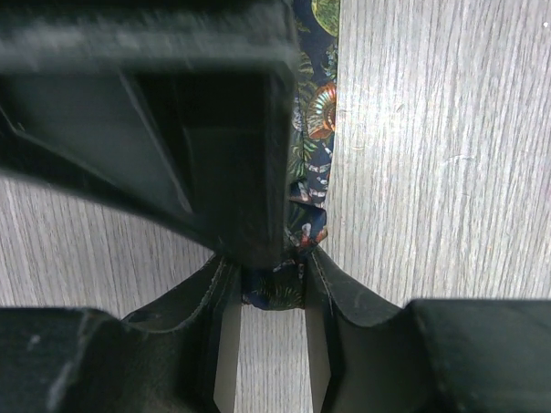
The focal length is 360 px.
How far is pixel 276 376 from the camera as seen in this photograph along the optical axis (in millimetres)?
171

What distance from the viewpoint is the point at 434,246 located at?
6.00 inches

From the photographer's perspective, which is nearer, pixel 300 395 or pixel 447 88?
pixel 447 88

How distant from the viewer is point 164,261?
0.155 m

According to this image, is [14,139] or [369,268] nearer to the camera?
[14,139]

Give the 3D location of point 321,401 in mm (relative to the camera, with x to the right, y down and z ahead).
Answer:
(11, 45, 82)

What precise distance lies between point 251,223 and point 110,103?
0.042 meters

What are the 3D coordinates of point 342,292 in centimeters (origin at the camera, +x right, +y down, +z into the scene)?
(1.7, 2.1, 8.9)

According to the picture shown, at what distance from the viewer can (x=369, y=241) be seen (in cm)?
15.2

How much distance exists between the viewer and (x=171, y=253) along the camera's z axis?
154mm

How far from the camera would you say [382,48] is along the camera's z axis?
13.1cm

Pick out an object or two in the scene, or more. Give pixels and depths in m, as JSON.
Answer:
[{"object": "small roll", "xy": [275, 293], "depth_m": 0.132}]

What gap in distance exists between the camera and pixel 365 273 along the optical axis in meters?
0.156

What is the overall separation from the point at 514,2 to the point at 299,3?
79 mm

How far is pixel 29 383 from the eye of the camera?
0.099ft

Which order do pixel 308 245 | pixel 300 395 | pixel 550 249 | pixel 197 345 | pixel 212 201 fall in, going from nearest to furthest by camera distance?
pixel 197 345 < pixel 212 201 < pixel 308 245 < pixel 550 249 < pixel 300 395

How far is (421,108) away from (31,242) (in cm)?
17.0

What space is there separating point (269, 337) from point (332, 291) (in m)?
0.087
